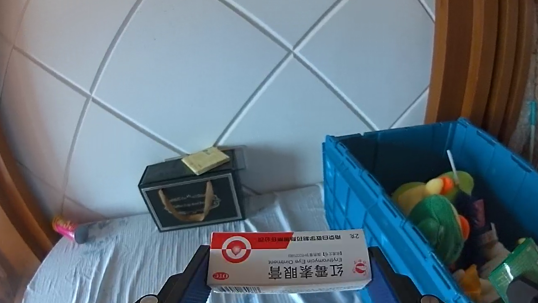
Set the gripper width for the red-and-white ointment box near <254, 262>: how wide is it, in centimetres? The red-and-white ointment box near <254, 262>: about 2.6 centimetres.
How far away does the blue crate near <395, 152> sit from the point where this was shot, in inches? 21.6 inches or so.
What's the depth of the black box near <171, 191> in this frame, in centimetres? Around 64.1 centimetres.
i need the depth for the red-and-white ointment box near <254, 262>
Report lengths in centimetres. I'd say 10.4 centimetres.
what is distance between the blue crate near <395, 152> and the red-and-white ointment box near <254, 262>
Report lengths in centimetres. About 52.2 centimetres apart.
